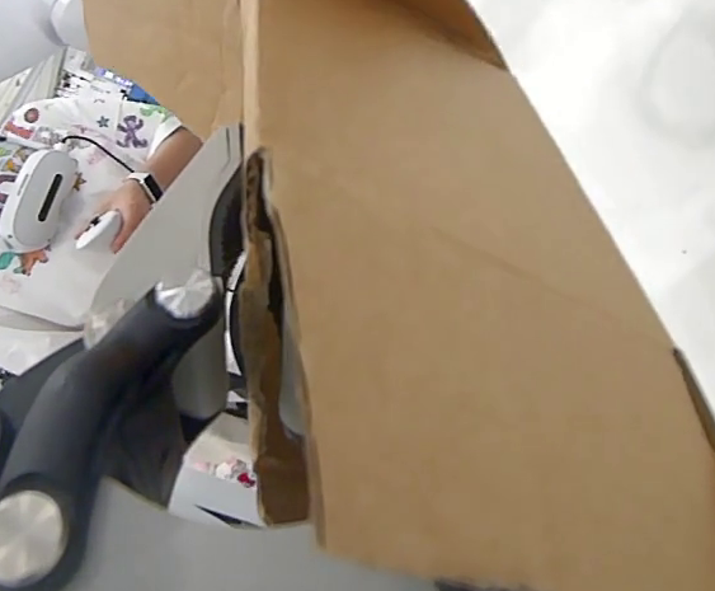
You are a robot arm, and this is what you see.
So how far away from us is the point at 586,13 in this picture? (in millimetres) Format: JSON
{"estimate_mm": 330}
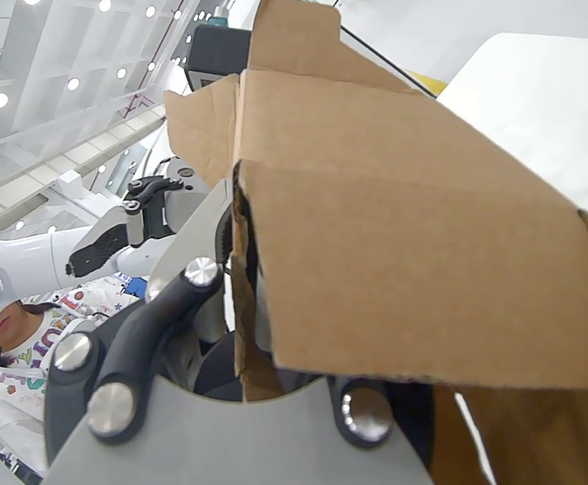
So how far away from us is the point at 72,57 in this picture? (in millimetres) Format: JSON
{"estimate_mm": 4143}
